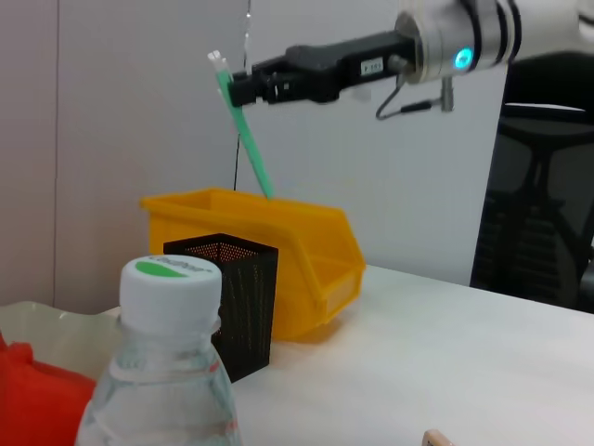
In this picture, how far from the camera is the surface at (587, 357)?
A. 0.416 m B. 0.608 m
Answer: B. 0.608 m
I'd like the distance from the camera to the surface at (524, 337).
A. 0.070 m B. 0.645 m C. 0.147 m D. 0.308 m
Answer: B. 0.645 m
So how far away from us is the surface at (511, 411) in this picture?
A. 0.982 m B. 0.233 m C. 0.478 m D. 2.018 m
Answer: C. 0.478 m
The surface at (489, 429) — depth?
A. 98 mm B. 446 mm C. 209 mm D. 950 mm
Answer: B. 446 mm
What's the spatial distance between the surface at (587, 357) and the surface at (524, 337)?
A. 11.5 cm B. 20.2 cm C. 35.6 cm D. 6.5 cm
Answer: D. 6.5 cm
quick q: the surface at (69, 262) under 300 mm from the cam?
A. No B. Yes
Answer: A. No
